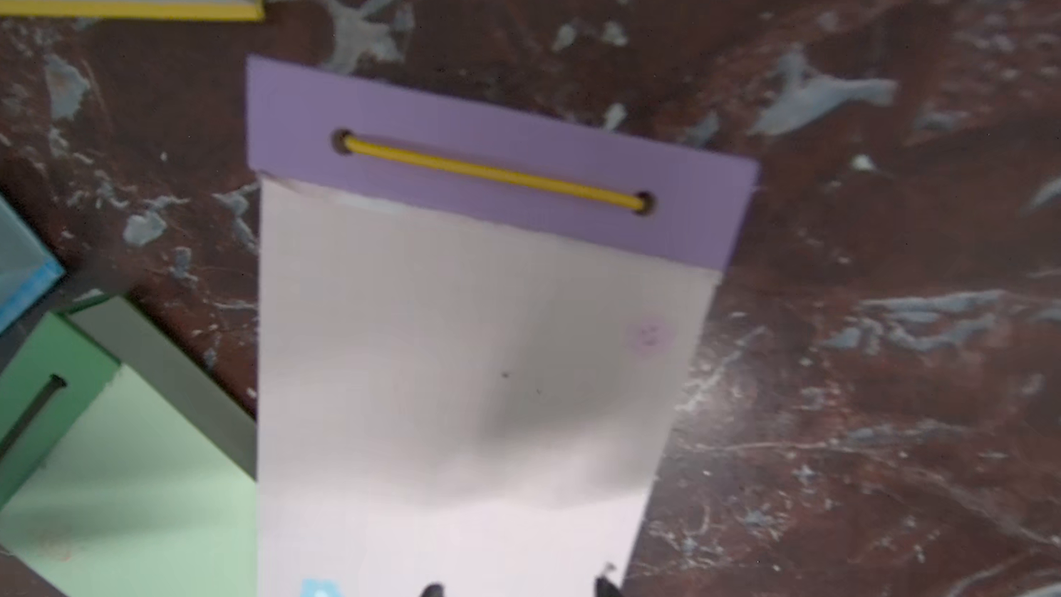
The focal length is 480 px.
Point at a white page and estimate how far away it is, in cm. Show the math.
Location: (473, 365)
Opposite edges: (259, 421), (646, 502)
Apparent size = √((646 − 259)² + (502 − 421)²) = 395 px
True size ≈ 9.2 cm
Depth = focal length × true size ÷ apparent size = 480 × 9.2 ÷ 395 = 11.2 cm
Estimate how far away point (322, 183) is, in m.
0.092
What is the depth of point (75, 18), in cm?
10.6
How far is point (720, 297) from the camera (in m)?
0.113
